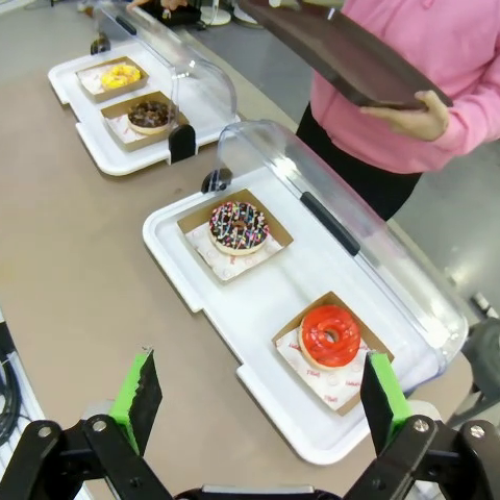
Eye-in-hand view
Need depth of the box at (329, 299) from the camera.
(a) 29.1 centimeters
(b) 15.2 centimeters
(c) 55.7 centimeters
(c)
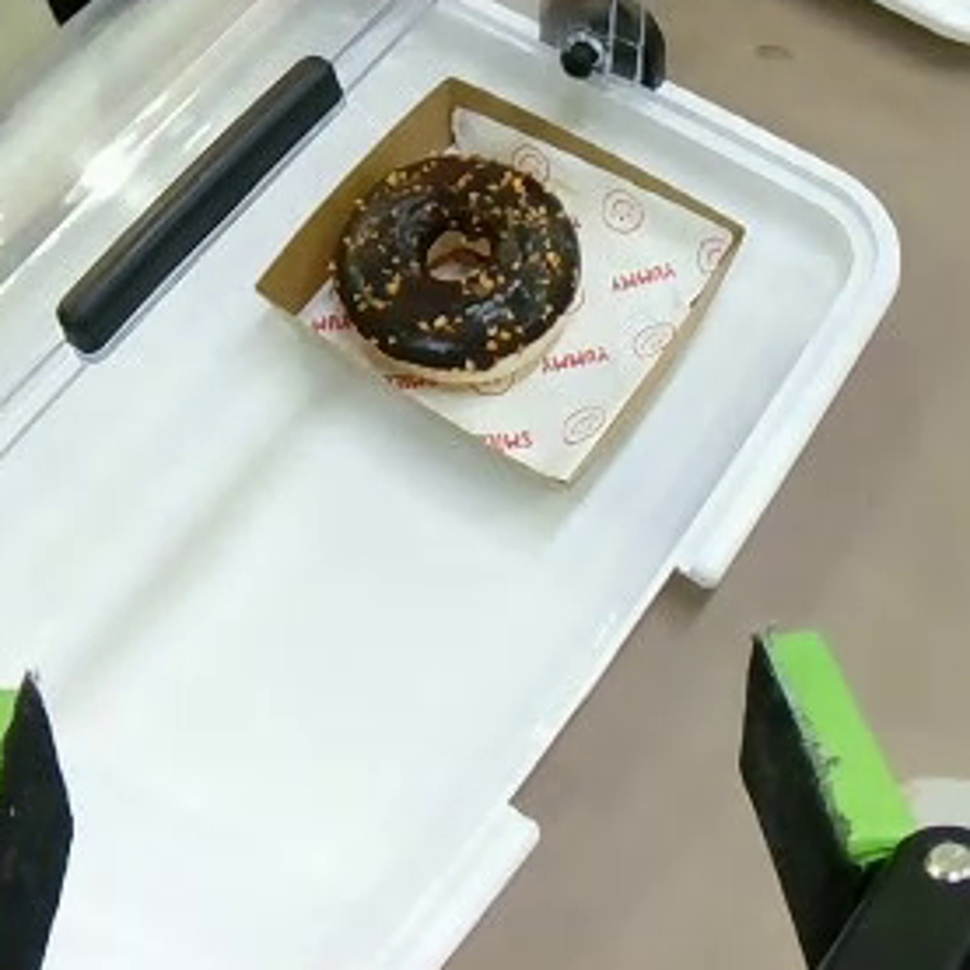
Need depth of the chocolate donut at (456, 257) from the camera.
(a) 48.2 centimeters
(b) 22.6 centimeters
(a)
